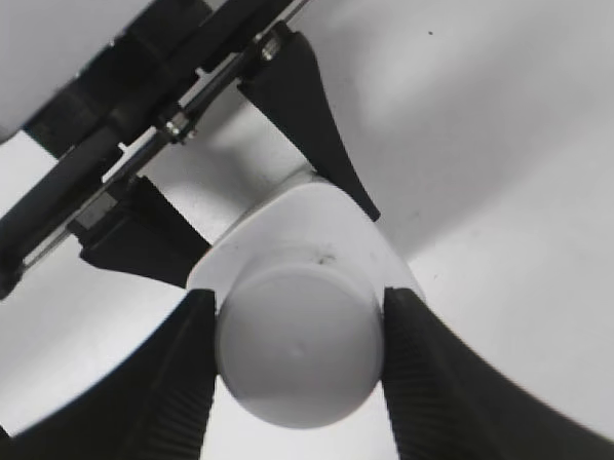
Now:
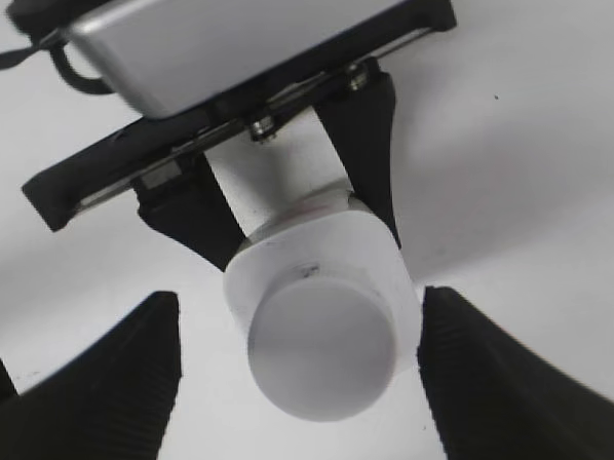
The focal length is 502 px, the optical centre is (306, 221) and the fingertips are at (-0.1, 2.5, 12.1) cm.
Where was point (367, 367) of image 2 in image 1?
[347, 361]
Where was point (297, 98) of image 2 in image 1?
[211, 85]
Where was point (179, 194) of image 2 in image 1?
[115, 224]
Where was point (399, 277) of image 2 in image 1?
[375, 245]
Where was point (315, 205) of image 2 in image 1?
[274, 193]
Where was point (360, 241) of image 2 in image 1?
[317, 218]
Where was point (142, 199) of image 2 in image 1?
[84, 242]
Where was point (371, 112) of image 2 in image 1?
[292, 79]
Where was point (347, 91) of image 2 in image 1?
[263, 63]
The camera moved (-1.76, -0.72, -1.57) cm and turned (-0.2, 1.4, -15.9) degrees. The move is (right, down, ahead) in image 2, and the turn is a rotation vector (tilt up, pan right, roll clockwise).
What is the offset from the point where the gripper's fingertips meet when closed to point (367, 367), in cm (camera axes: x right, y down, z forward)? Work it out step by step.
Match in image 1: (347, 361)
Lens distortion: small
Corrected for the turn = (347, 361) rotated by (0.2, -1.4, 15.9) degrees = (295, 363)
Shift in x = 295 − 367 = -72 px
Pixels from centre = 295 − 306 = -11 px
Depth = (focal length × move right − pixels from centre × move ahead) ÷ shift = (502 × (-1.76) − (-11) × (-1.57)) ÷ (-72) = (-883.52 − 17.27) ÷ (-72) = -900.79 ÷ (-72) = 12.5 cm
Right of the camera = (x − centre x) × depth ÷ focal length = (367 − 306) × 12.5 ÷ 502 = 1.5 cm
Down from the camera = (y − centre y) × depth ÷ focal length = (367 − 221) × 12.5 ÷ 502 = 3.6 cm
Offset = (right, down, depth) − fingertips = (1.5, 3.6, 12.5) − (-0.1, 2.5, 12.1) = (1.6, 1.1, 0.4) cm
If I closed now, would that point be between the fingertips? maybe
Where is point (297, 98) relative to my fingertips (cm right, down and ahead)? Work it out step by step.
Match in image 1: (211, 85)
Lens distortion: small
Corrected for the turn = (211, 85) rotated by (0.2, -1.4, 15.9) degrees = (240, 60)
Shift in x = 240 − 297 = -57 px
Pixels from centre = 240 − 306 = -66 px
Depth = (focal length × move right − pixels from centre × move ahead) ÷ shift = (502 × (-1.76) − (-66) × (-1.57)) ÷ (-57) = (-883.52 − 103.62) ÷ (-57) = -987.14 ÷ (-57) = 17.3 cm
Right of the camera = (x − centre x) × depth ÷ focal length = (297 − 306) × 17.3 ÷ 502 = -0.3 cm
Down from the camera = (y − centre y) × depth ÷ focal length = (98 − 221) × 17.3 ÷ 502 = -4.2 cm
Offset = (right, down, depth) − fingertips = (-0.3, -4.2, 17.3) − (-0.1, 2.5, 12.1) = (-0.2, -6.7, 5.2) cm
If I closed now, would that point be between the fingertips? no
